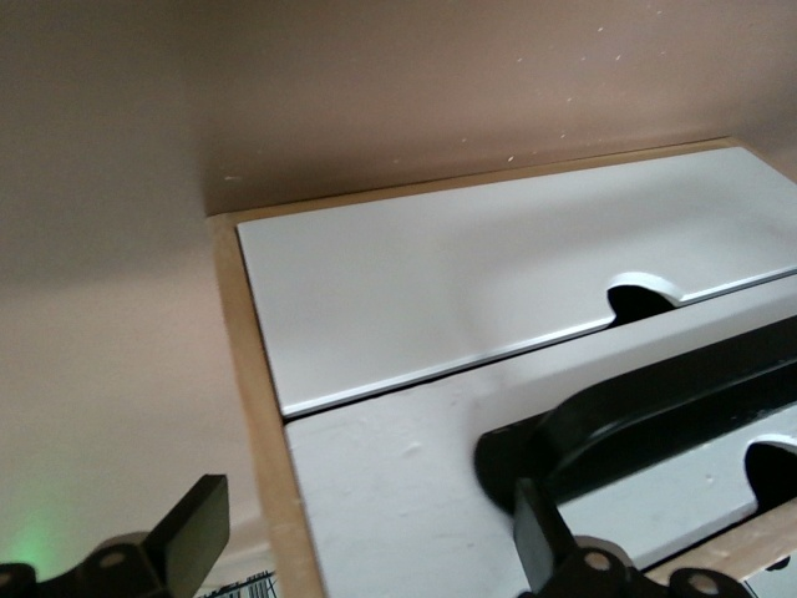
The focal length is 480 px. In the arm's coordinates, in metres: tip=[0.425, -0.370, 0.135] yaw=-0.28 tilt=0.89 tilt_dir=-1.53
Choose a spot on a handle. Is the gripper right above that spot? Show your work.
Handle: pixel (646, 410)
Going straight down, the gripper lands at: (279, 223)
Error right in the image: about 0.092 m
Error up in the image: about 0.019 m (measured in the arm's xy plane; from this camera angle, the point appears below the landing spot)
Image right, in the arm's axes = (cos(yaw), sin(yaw)) = (cos(-0.28), sin(-0.28)) = (0.961, -0.276)
Image up, in the arm's axes = (-sin(yaw), cos(yaw)) = (0.276, 0.961)
Move = error right * image right + error up * image up = 0.092 * (0.961, -0.276) + 0.019 * (0.276, 0.961) = (0.094, -0.007) m
New position = tip + move = (0.425, -0.370) + (0.094, -0.007) = (0.519, -0.377) m
Length of the move = sqrt(0.094^2 + (-0.007)^2) = 0.094 m
Lined up (within 0.02 m)? 0.094 >= 0.02, so no
